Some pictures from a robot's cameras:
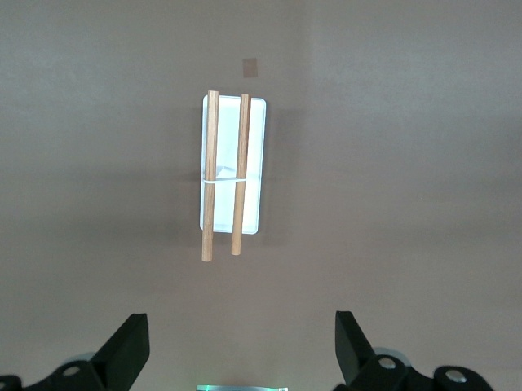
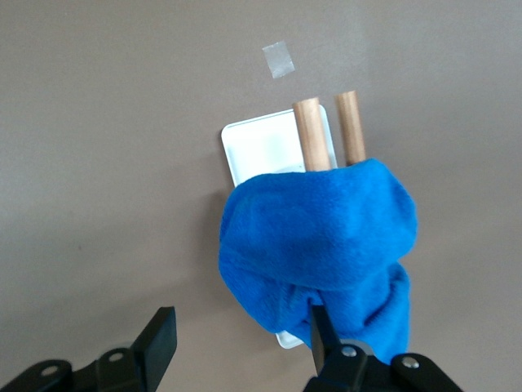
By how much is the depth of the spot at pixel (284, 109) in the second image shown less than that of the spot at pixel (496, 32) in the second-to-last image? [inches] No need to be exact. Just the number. 8
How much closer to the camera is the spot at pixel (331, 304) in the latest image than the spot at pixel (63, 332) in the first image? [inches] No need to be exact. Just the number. 17
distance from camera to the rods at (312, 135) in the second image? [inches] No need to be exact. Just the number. 7
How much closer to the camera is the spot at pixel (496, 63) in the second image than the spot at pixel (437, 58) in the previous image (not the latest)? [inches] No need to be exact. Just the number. 6
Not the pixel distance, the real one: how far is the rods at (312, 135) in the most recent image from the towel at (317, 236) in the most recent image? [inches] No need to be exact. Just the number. 2
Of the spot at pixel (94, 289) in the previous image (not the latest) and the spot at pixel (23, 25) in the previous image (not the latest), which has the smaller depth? spot at pixel (23, 25) in the previous image (not the latest)
